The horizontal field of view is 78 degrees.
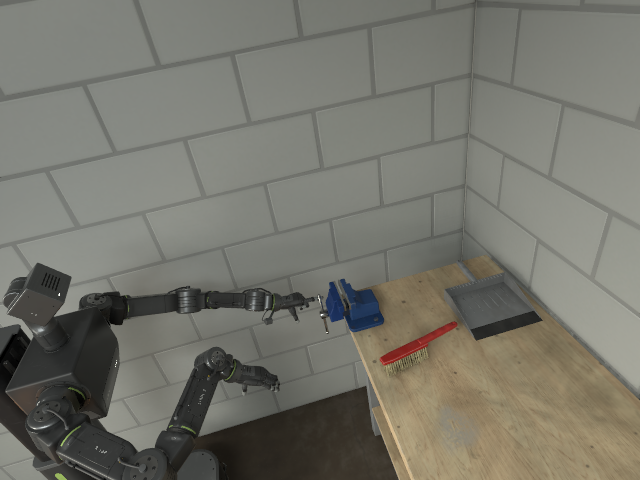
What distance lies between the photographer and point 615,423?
3.347ft

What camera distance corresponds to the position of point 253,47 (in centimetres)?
124.3

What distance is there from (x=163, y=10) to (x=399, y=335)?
124.3cm

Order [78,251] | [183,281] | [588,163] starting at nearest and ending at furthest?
[588,163] < [78,251] < [183,281]

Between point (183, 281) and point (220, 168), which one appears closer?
point (220, 168)

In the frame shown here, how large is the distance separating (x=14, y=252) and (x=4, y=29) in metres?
0.730

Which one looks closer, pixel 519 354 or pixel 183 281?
pixel 519 354

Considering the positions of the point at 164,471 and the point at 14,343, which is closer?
the point at 164,471

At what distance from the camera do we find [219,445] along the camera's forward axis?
2095 millimetres

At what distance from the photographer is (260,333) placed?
1868 mm

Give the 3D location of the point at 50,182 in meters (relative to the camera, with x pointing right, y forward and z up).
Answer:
(-0.889, 1.312, 0.190)

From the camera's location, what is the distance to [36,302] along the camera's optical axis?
96.9 centimetres

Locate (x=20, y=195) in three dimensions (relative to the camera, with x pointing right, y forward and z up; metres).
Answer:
(-0.987, 1.311, 0.147)

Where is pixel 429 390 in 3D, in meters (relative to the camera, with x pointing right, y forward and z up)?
(0.324, 1.177, -0.446)

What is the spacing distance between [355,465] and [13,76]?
202.2 cm

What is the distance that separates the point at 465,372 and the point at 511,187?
0.655m

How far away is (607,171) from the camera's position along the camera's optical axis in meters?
0.993

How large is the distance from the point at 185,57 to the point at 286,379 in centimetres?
156.5

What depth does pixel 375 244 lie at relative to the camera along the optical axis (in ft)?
5.740

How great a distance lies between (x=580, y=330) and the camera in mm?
1234

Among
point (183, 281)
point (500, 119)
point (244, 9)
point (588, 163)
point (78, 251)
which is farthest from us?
point (183, 281)

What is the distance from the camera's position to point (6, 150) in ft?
4.044

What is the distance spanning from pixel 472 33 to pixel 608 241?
823 mm
